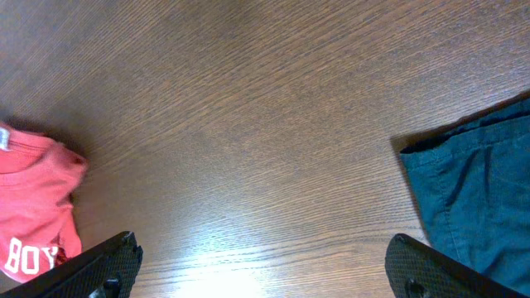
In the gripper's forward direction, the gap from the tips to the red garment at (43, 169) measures 8 inches.
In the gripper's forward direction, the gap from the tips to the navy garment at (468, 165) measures 4 inches.
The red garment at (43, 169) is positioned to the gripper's left.
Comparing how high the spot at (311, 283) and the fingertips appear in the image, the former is lower.
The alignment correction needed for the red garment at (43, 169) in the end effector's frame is 11 inches left and 4 inches down.
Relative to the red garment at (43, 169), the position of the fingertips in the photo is lower.
